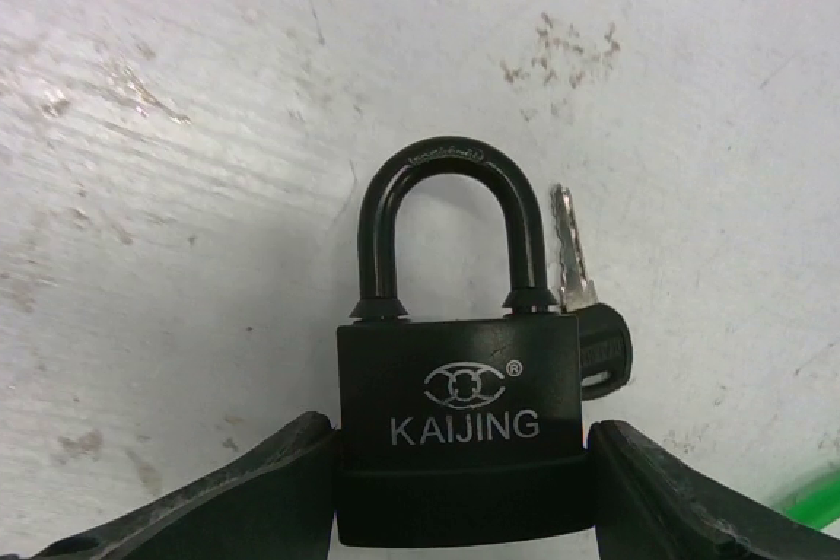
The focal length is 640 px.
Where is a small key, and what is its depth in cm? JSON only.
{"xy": [605, 350], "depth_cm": 19.0}
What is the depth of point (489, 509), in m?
0.131
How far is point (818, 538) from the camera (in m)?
0.076
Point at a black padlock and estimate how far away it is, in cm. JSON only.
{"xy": [460, 474], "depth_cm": 12.9}
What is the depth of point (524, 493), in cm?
13.1
